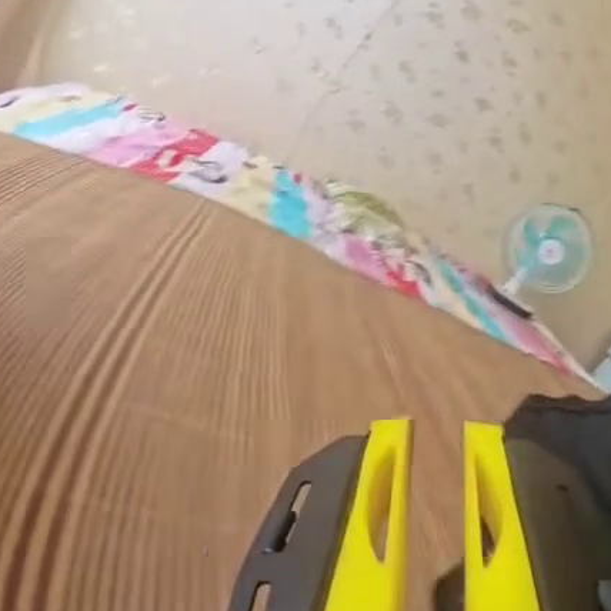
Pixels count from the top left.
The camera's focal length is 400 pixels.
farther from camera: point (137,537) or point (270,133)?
Point (270,133) is more distant.

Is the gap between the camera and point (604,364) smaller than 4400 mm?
Yes.

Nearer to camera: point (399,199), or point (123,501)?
The closer one is point (123,501).

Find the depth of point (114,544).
The camera is 238 mm from point (114,544).

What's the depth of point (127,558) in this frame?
232 mm from the camera.

